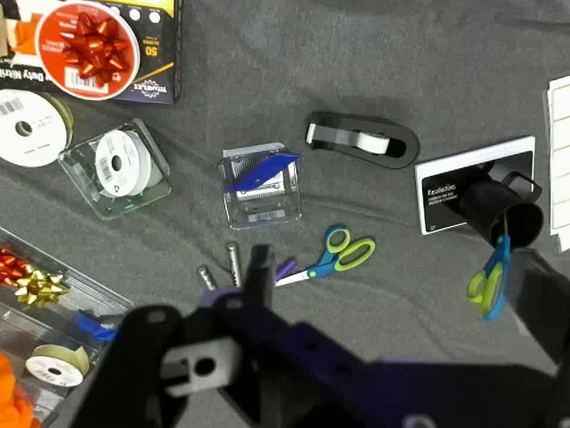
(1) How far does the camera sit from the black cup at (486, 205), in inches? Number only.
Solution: 25.1
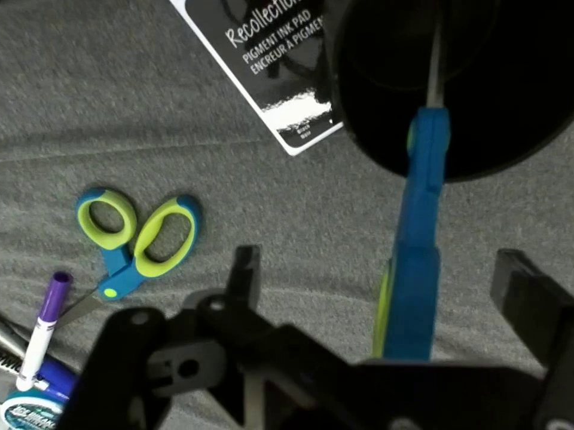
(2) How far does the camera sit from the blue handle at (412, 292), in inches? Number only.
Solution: 5.3
